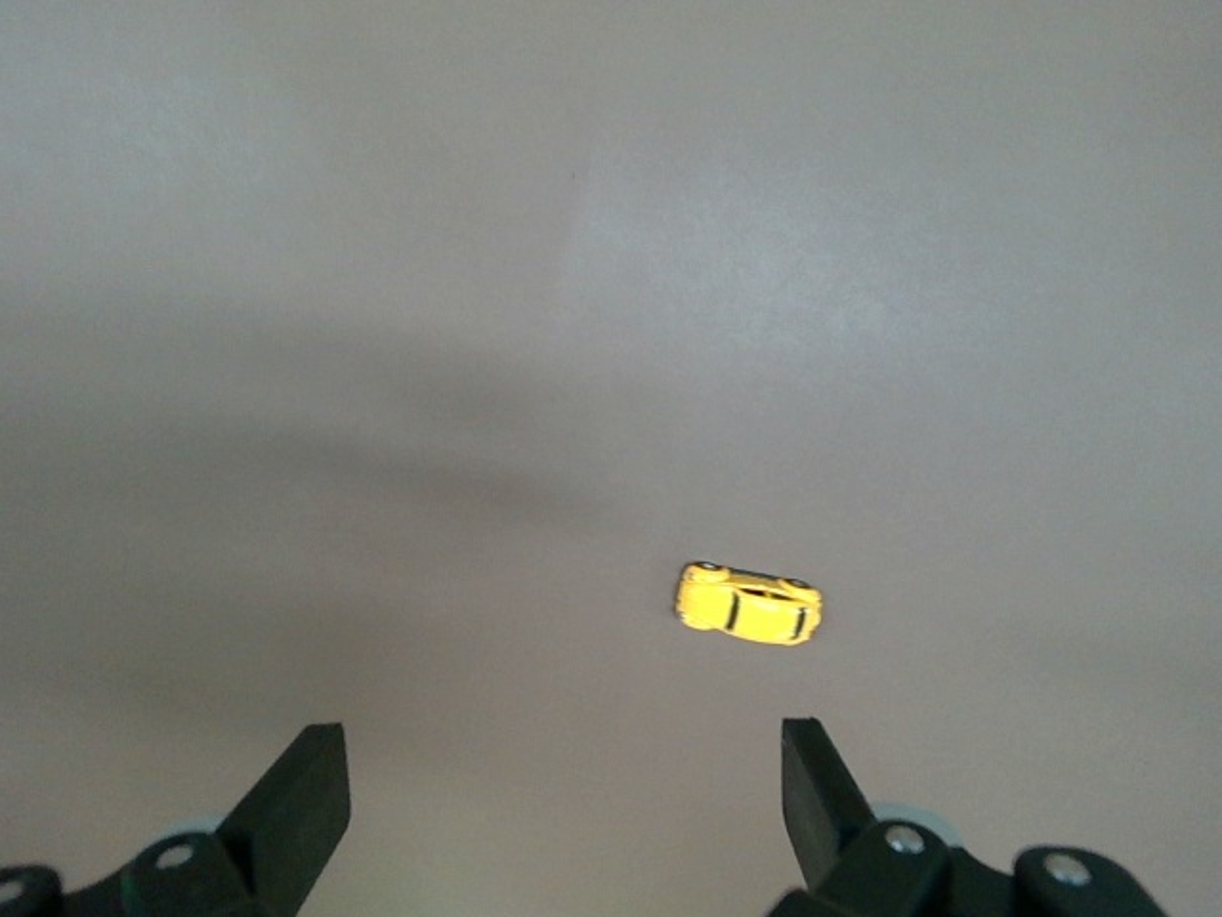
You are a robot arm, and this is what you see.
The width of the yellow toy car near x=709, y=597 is five centimetres.
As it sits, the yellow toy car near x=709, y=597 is four centimetres tall.
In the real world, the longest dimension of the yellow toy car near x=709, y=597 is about eleven centimetres.
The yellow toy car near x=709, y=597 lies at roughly fifty-four centimetres from the camera.
